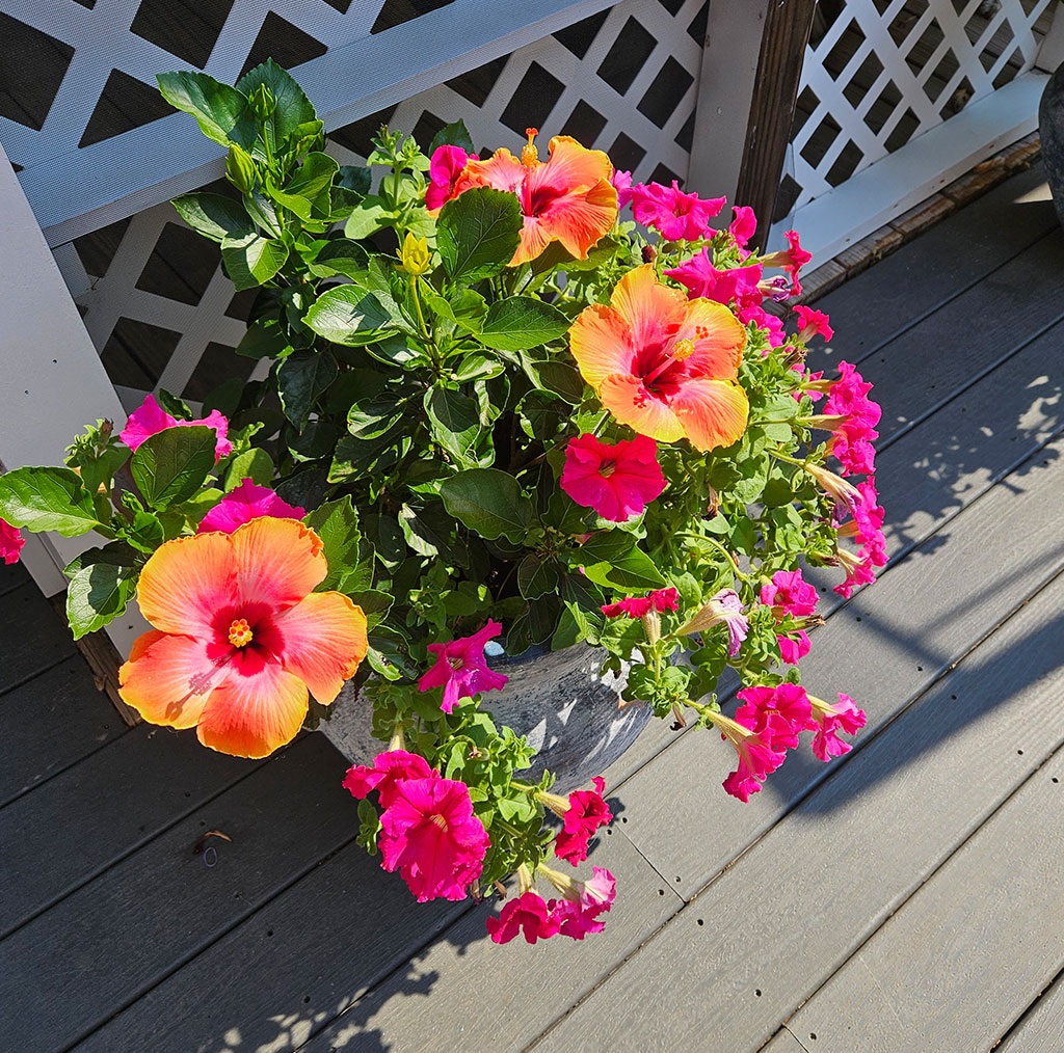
1. distance camera the orange petal with yellow edge near (322, 642)
Depth: 34.9 inches.
2. depth check: the orange hibiscus flower near (241, 638) vs the surface at (439, 372), which is farther
Looks like the surface at (439, 372).
3. Is the magenta petunia bloom near (432, 837) less than 16 inches out from the lens? Yes or no?
no
4. From the camera's viewpoint, is the gray ceramic planter near (534, 711) closer in than the surface at (999, 516)? Yes or no?
yes
5. What's the camera depth reading for the surface at (664, 535)?
The camera is 44.8 inches from the surface at (664, 535).
6. How far is the magenta petunia bloom near (432, 837) located from the orange hibiscus flower near (241, 638)?
approx 8.2 inches
7. What's the camera's distance to the surface at (31, 85)?
I'd say 47.4 inches.
